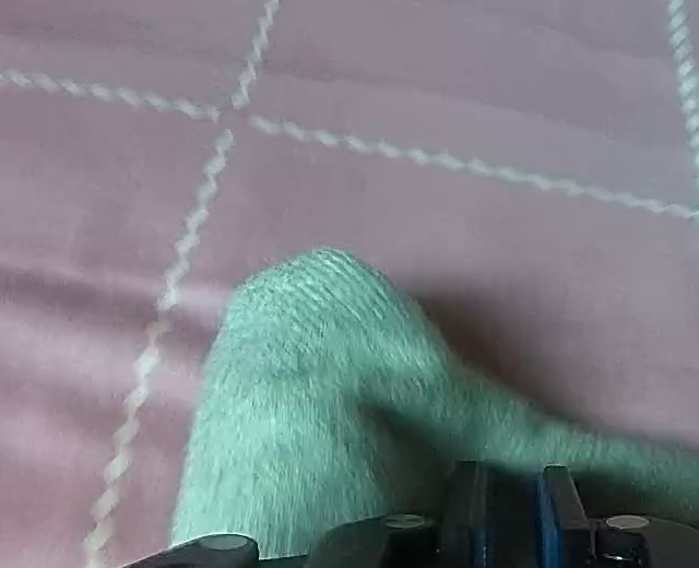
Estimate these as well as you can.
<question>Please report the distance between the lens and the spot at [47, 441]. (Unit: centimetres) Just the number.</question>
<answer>16.0</answer>
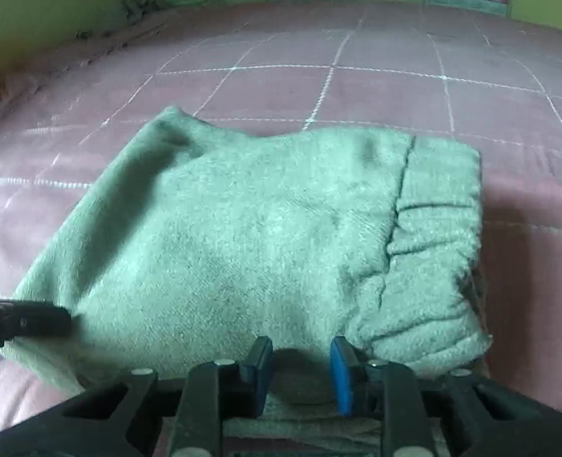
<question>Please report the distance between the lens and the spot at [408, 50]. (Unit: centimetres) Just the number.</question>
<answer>57.7</answer>
